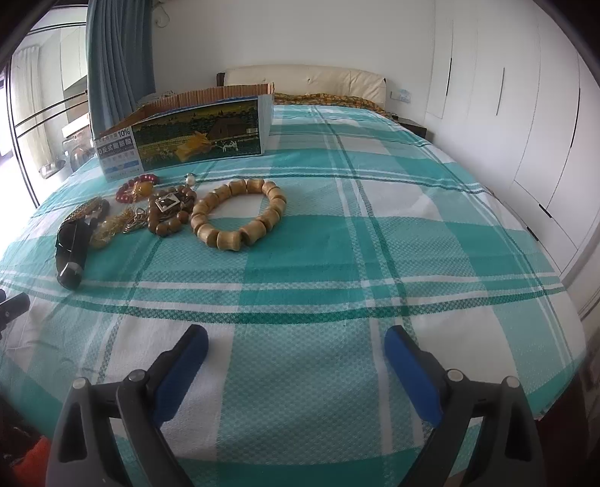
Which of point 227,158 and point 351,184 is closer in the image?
point 351,184

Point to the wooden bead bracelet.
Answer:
(239,212)

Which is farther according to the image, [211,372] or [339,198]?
[339,198]

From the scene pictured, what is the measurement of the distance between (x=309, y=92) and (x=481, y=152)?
170.9 cm

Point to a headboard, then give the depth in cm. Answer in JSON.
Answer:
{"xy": [307, 80], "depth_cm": 187.8}

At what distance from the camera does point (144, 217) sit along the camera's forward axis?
184 millimetres

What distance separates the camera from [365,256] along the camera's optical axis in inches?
6.18

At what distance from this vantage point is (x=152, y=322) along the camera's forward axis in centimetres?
11.1

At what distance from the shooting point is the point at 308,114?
54.0cm

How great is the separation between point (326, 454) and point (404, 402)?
43 millimetres

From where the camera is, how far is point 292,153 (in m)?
0.302

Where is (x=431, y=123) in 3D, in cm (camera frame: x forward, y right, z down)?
(217.2, 154.4, -145.0)

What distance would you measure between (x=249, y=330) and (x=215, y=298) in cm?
3.0

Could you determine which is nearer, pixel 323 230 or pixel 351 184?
pixel 323 230

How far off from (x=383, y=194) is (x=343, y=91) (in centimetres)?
231.7

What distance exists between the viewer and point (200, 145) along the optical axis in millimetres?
275

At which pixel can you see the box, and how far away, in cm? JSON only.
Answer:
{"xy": [186, 138], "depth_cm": 26.5}

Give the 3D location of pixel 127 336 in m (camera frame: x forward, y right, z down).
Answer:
(0.102, -0.103, 0.053)

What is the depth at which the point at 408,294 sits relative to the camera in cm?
13.1

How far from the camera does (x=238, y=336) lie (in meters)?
0.111
